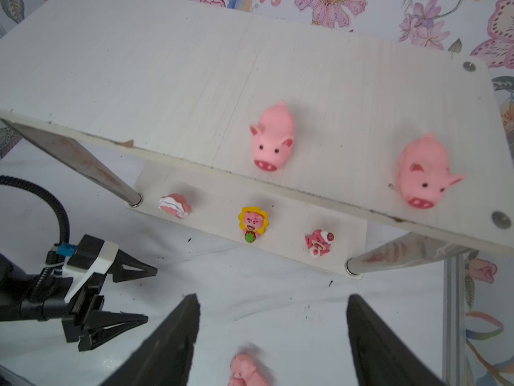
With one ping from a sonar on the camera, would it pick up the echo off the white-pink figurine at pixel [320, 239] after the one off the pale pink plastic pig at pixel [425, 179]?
yes
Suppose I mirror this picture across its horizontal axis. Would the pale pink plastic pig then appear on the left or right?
right
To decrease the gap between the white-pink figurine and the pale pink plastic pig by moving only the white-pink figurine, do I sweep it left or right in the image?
right
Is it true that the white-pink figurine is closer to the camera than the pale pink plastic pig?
no
